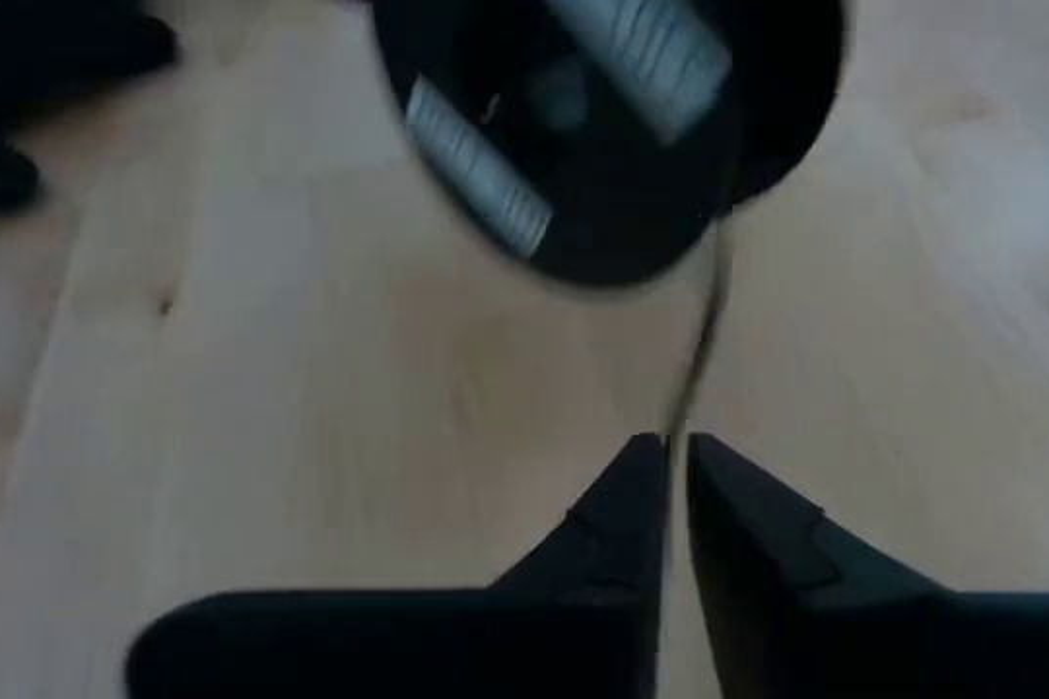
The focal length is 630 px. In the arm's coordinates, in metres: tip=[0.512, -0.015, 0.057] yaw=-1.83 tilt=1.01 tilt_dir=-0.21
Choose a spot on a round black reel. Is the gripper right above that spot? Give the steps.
Round black reel: pixel (610, 115)
Spot straight below the gripper: (679, 562)
Error right in the image ~ -0.007 m
Error up in the image ~ 0.025 m
Image right, in the arm's axes = (cos(yaw), sin(yaw)) = (cos(-1.83), sin(-1.83)) = (-0.256, -0.967)
Image up, in the arm's axes = (-sin(yaw), cos(yaw)) = (0.967, -0.256)
Move = error right * image right + error up * image up = -0.007 * (-0.256, -0.967) + 0.025 * (0.967, -0.256) = (0.026, 0.000) m
Goal = tip + move = (0.512, -0.015) + (0.026, 0.000) = (0.538, -0.015) m
Distance to move = sqrt(0.026**2 + 0.000**2) = 0.026 m
Lined up (within 0.02 m)? 0.026 >= 0.02, so no
